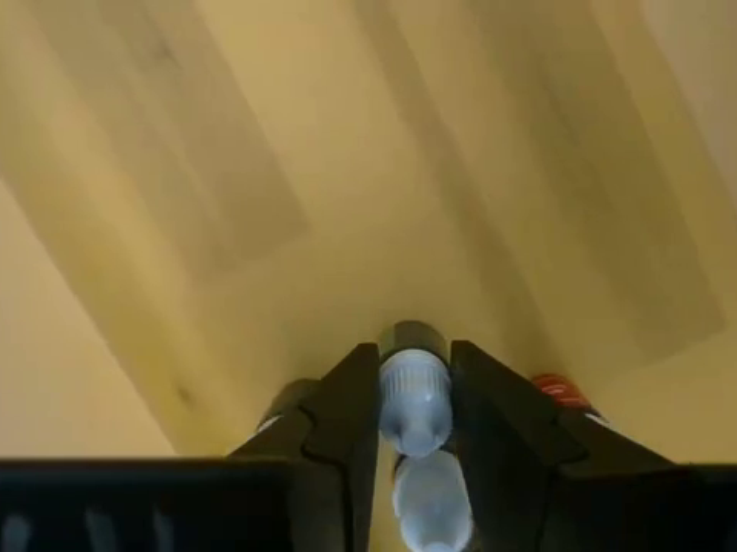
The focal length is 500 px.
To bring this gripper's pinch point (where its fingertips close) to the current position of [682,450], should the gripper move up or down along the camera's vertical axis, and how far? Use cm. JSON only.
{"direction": "down", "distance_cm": 2.8}

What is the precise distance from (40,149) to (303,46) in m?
0.077

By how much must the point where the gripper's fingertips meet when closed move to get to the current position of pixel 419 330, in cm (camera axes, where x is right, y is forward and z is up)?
(0.1, 1.3, 0.7)

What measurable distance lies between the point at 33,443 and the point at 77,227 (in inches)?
2.70

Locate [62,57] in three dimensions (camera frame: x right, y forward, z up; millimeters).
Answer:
(-81, 131, 58)

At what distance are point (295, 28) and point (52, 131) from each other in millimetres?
71

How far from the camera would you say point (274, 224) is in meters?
0.134

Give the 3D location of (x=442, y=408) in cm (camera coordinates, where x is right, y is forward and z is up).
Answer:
(1.4, 9.1, -2.5)

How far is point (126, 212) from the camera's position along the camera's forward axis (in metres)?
0.136

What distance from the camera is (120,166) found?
0.135 metres

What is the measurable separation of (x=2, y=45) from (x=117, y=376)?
94 millimetres

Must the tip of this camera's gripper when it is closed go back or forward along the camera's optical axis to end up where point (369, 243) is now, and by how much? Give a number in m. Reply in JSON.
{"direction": "forward", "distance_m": 0.024}

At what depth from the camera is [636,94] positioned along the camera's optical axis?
0.405ft

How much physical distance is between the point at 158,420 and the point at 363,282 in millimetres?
73

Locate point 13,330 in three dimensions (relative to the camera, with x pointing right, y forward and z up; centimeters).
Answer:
(-10.3, 14.4, -1.6)

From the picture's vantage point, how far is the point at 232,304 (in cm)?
13.8

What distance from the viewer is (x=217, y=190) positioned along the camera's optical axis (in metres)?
0.134

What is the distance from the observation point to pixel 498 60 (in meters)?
0.124

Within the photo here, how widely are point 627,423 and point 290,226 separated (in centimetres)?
10.7

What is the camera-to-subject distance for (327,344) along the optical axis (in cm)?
13.8

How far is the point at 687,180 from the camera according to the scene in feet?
0.411

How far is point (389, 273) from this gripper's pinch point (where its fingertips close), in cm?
3.3
